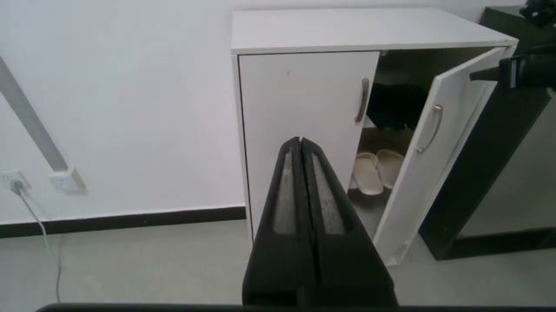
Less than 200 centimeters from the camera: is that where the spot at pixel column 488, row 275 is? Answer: yes
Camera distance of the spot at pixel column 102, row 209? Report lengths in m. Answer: 0.957 meters
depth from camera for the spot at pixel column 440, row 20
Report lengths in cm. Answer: 56.7 centimeters
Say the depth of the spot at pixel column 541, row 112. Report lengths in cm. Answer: 56.3 centimeters
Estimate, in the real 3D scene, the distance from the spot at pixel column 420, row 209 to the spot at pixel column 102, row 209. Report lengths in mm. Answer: 987 millimeters
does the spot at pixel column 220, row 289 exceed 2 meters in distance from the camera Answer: no
